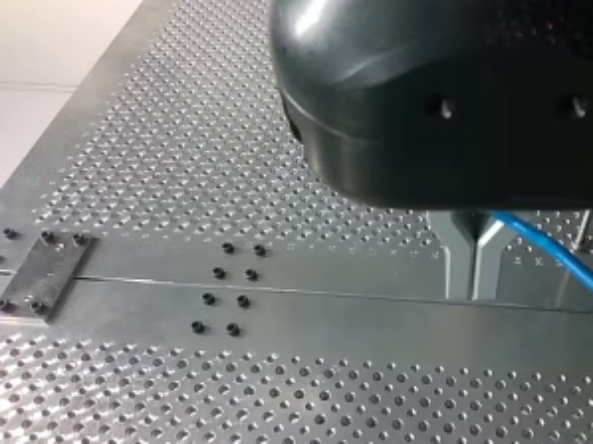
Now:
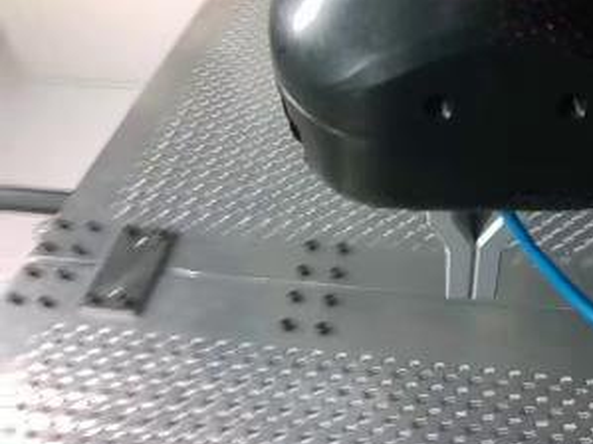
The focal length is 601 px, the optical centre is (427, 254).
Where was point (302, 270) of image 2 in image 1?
[217, 273]
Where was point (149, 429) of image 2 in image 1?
[54, 433]
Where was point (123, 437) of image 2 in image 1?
[28, 441]
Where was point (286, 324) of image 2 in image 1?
[200, 325]
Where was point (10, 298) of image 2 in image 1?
out of view
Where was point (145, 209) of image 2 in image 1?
[66, 214]
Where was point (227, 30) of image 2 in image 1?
[155, 36]
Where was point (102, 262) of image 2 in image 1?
[17, 269]
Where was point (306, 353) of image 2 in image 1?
[218, 353]
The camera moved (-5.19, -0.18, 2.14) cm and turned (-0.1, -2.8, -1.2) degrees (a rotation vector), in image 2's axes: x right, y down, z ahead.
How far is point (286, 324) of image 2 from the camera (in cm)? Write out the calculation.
Match in image 1: (200, 325)
Lens distortion: small
With the camera's turn undone = (200, 325) rotated by (0.1, 2.8, 1.2) degrees = (232, 318)
Parallax in x = 232 - 286 = -54 px
Pixels from centre = 232 - 427 = -195 px
Depth = (focal length * move right - pixels from centre * move ahead) / parallax = (601 * (-5.19) - (-195) * 2.14) / (-54) = (-3119.19 - (-417.3)) / (-54) = -2701.89 / (-54) = 50.0 cm
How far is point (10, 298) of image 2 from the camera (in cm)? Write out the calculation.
Match in image 1: out of view, so can't triangulate
Estimated depth ~ 52.5 cm
